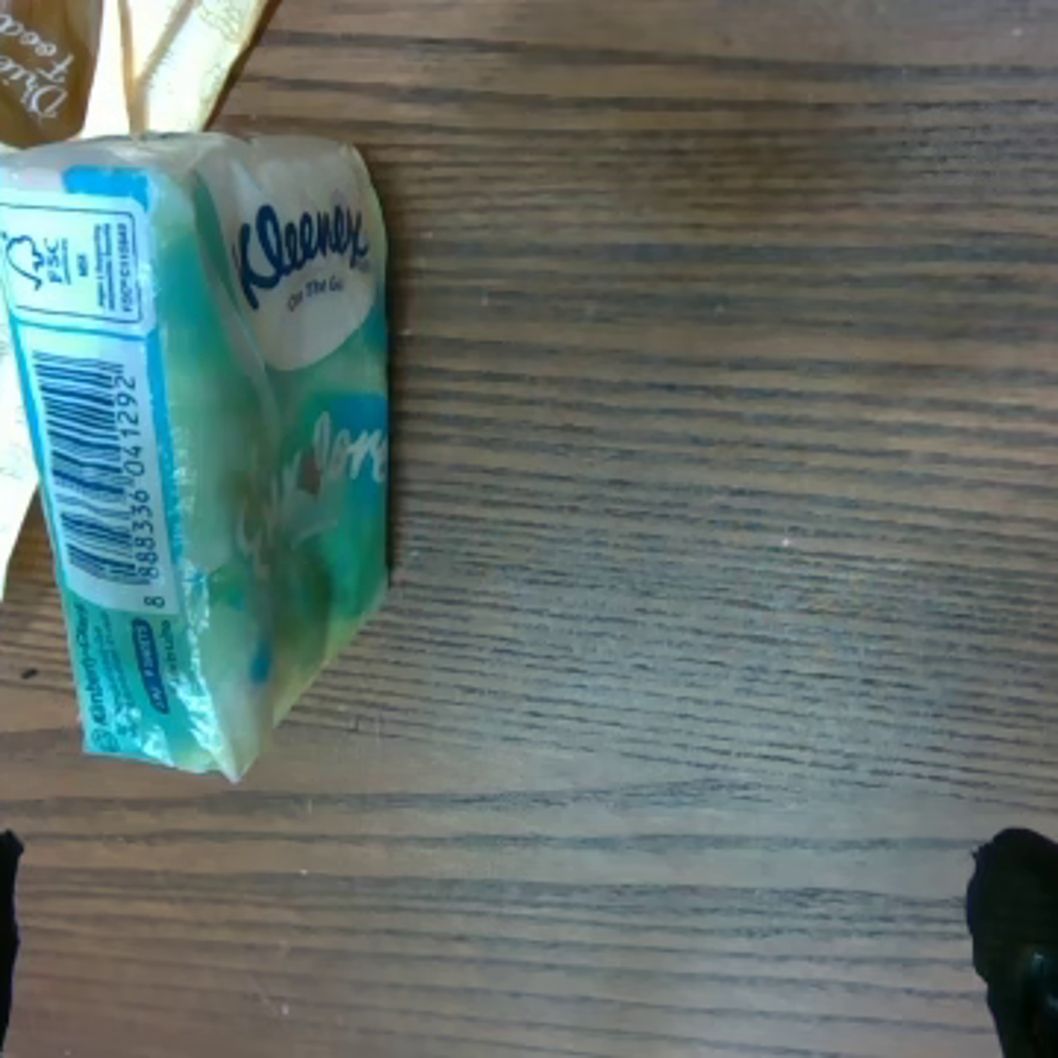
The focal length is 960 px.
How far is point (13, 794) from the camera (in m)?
0.21
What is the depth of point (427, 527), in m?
0.16
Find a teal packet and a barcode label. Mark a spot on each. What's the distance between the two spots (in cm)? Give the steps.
Teal packet: pixel (189, 245), depth ≈ 9.3 cm
Barcode label: pixel (92, 386), depth ≈ 9.9 cm
Difference in the image plane ≈ 1.8 cm
Depth difference = 9.9 − 9.3 = 0.6 cm
Straight-line distance = √(difference in the image plane² + depth difference²) = √(1.8² + 0.6²) = 1.9 cm
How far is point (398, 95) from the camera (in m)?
0.13
